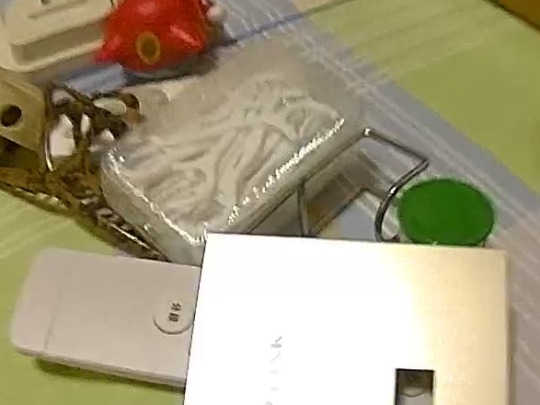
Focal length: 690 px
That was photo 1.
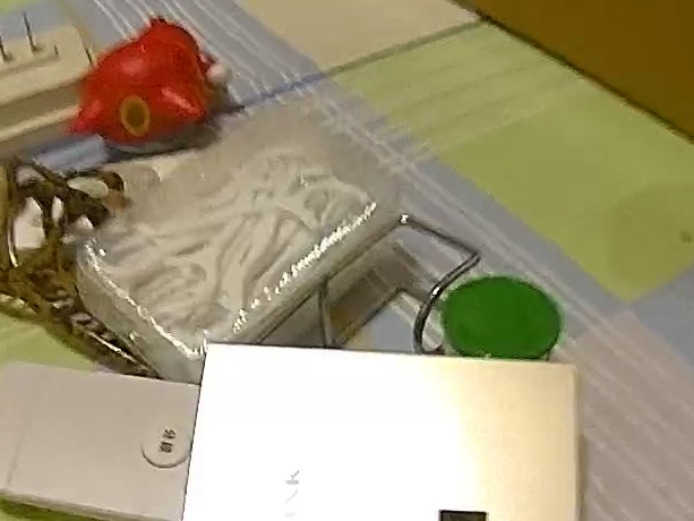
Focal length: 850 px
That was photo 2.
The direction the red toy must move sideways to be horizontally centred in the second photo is right.
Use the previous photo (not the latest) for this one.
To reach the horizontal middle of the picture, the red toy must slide right.
